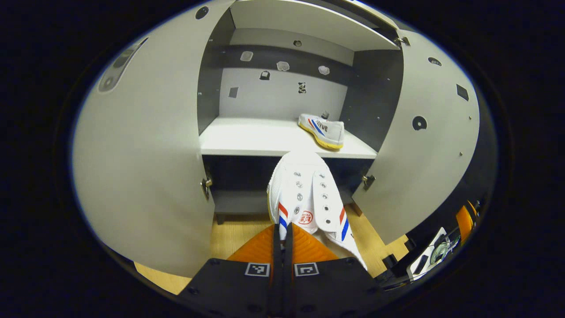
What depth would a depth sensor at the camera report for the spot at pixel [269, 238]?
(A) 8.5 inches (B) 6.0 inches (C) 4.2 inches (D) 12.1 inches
(C) 4.2 inches
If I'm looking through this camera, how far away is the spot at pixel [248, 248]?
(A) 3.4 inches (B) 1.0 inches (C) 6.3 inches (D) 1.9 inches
(A) 3.4 inches
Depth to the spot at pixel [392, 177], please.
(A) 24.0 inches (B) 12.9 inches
(B) 12.9 inches
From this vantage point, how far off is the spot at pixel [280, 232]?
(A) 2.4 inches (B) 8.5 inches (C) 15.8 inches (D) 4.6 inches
(D) 4.6 inches
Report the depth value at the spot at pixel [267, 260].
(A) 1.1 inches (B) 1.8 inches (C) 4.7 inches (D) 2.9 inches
(D) 2.9 inches
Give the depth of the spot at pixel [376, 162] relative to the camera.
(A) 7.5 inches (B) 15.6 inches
(B) 15.6 inches
